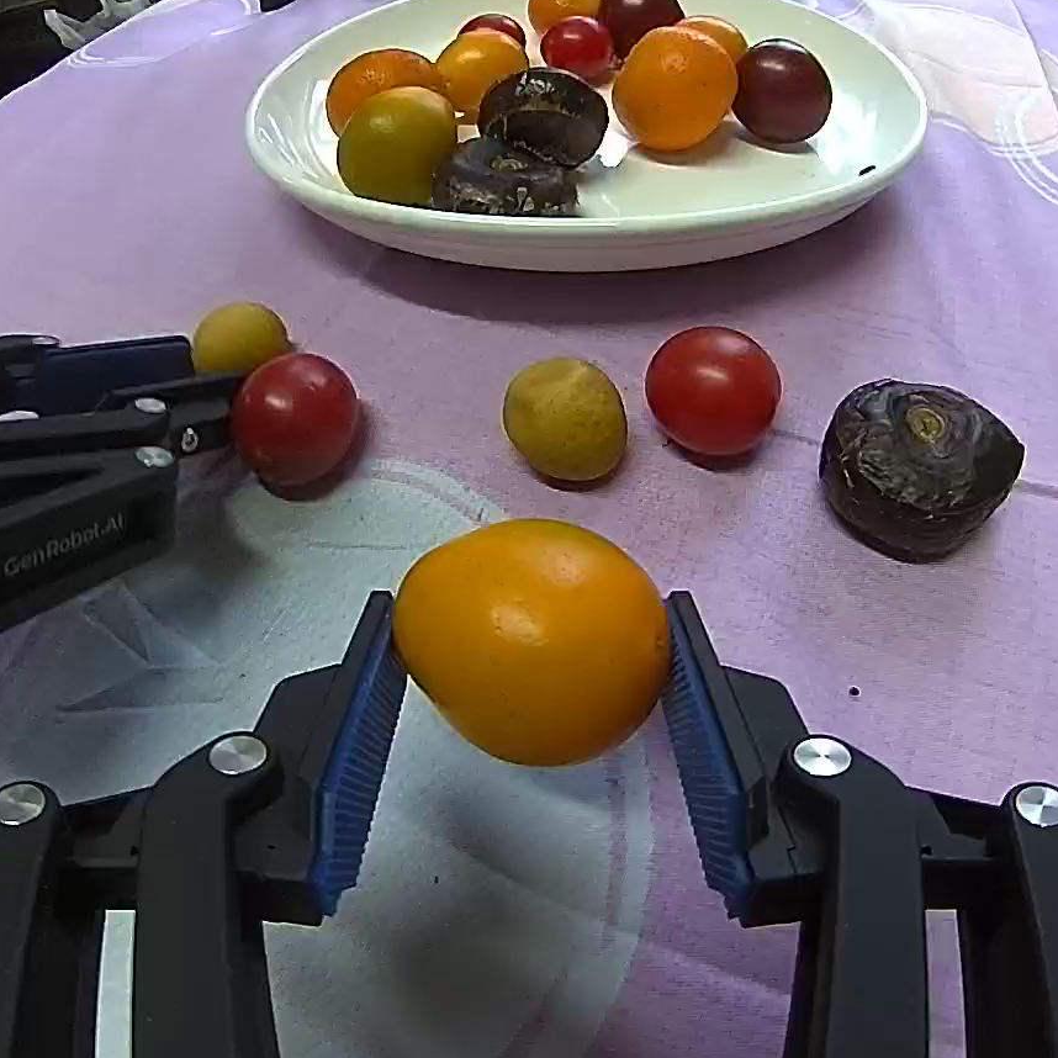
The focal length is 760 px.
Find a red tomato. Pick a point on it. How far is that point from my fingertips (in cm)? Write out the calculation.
Where the fingertips would meet: at (539, 630), depth ≈ 12.9 cm
Red tomato: at (710, 379), depth ≈ 16.4 cm
Forward = object depth - fingertip depth = 16.4 - 12.9 = 3.5 cm
Right of the fingertips ≈ 3.8 cm
Down from the fingertips ≈ -4.6 cm
Total distance = sqrt(forward^2 + right^2 + down^2) = sqrt(3.5^2 + 3.8^2 + (-4.6)^2) = 6.9 cm
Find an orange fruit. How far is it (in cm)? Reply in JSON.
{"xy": [532, 629], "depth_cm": 9.6}
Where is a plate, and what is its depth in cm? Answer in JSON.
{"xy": [758, 179], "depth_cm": 24.5}
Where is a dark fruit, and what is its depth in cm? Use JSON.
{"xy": [915, 463], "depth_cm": 14.5}
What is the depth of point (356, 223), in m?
0.201
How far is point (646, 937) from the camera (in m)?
0.107
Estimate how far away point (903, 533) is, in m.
0.145
